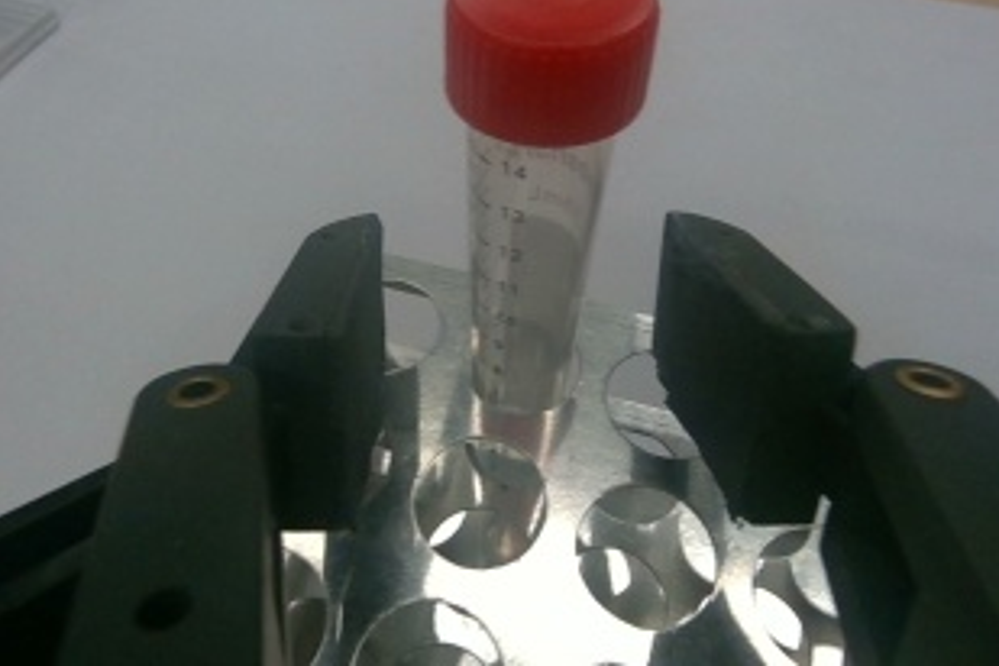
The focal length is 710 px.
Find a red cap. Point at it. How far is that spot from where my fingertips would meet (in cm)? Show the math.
Where the fingertips would meet: at (527, 318), depth ≈ 11.2 cm
Red cap: at (551, 4), depth ≈ 6.6 cm
Forward = object depth − fingertip depth = 6.6 − 11.2 = -4.6 cm
Right of the fingertips ≈ -0.1 cm
Down from the fingertips ≈ -3.2 cm
Straight-line distance = √(forward² + right² + down²) = √((-4.6)² + (-0.1)² + (-3.2)²) = 5.6 cm
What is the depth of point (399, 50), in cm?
28.0
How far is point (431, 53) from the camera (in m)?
0.278
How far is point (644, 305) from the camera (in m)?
0.206
